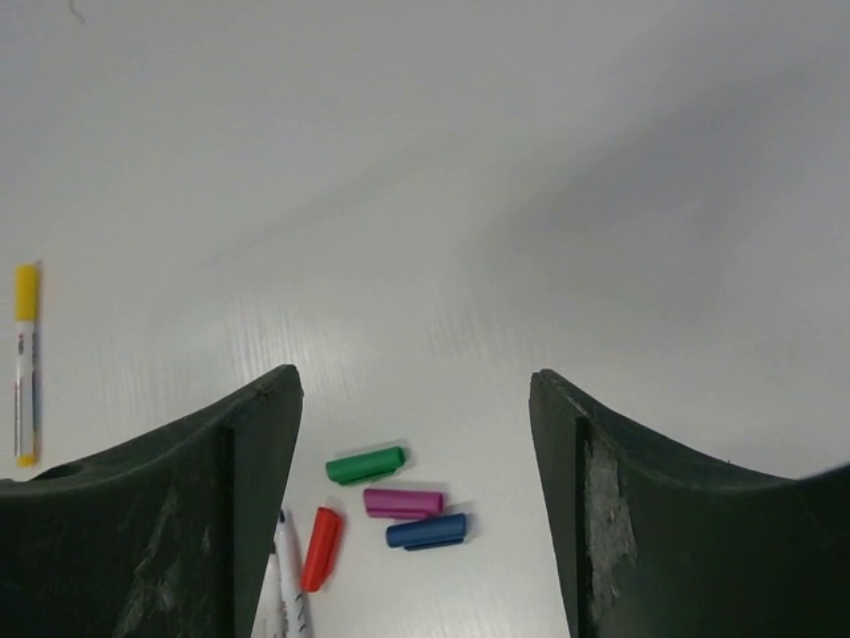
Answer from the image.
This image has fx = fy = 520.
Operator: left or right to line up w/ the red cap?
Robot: left
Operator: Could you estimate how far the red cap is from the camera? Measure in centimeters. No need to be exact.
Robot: 27 centimeters
